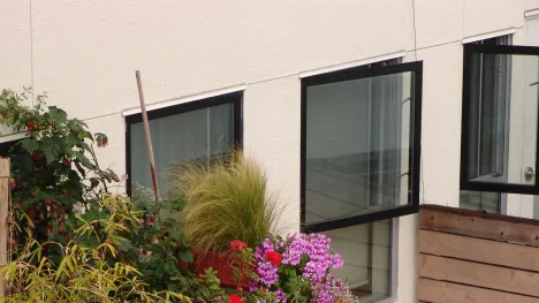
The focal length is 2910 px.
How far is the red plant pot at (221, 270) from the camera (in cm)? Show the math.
Opposite edges: (194, 270), (247, 277)
Physical size ≈ 22.4 cm
Size in the image = √((247 − 194)² + (277 − 270)²) = 53 px
Depth = focal length × physical size ÷ size in the image = 2910 × 22.4 ÷ 53 = 1229.9 cm
